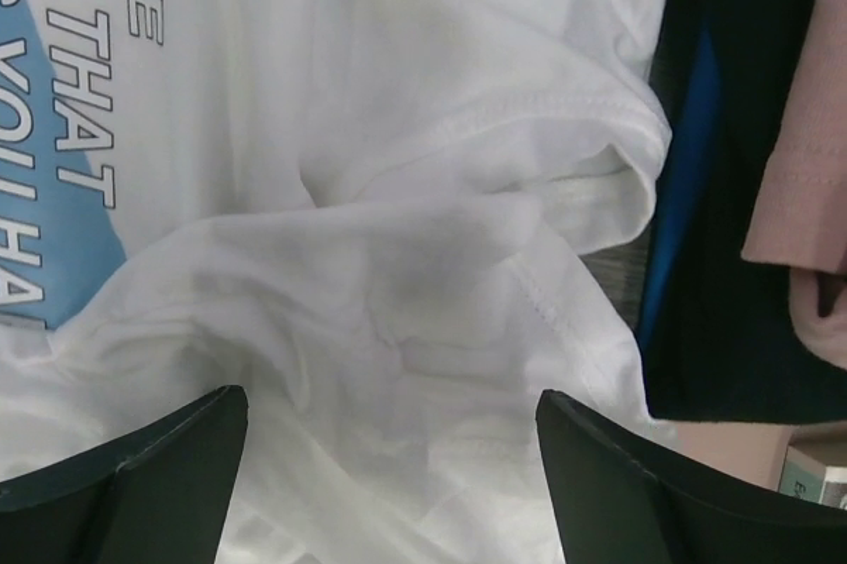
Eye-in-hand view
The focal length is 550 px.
In this gripper-camera view, which is farther from the fingertips: the black garment at <726, 358> or the white cloth at <393, 327>?
the black garment
Would moving right or moving left take the gripper toward the book at <813, 475>?
right
In the image, to move the book at <813, 475> to the white cloth at <393, 327>, is the direction down or up?
up
